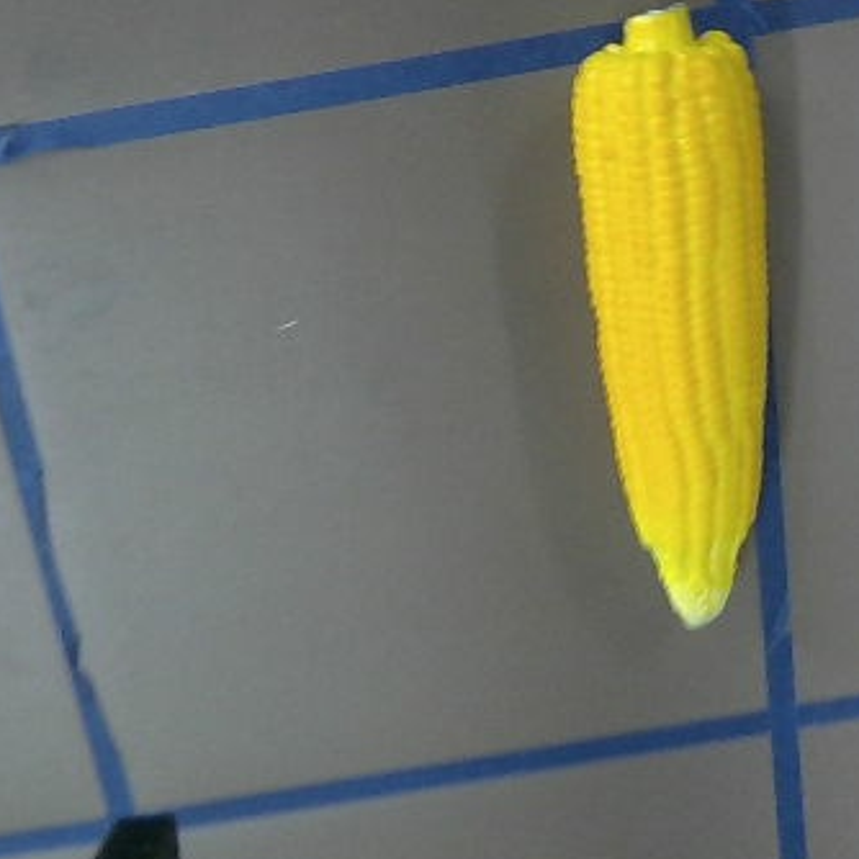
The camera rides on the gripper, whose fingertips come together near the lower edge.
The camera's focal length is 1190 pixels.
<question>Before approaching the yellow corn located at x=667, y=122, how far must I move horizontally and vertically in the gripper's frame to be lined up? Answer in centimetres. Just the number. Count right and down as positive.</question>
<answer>[+4.4, -11.6]</answer>
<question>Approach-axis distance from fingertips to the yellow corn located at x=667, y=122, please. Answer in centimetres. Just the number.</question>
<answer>16.6</answer>
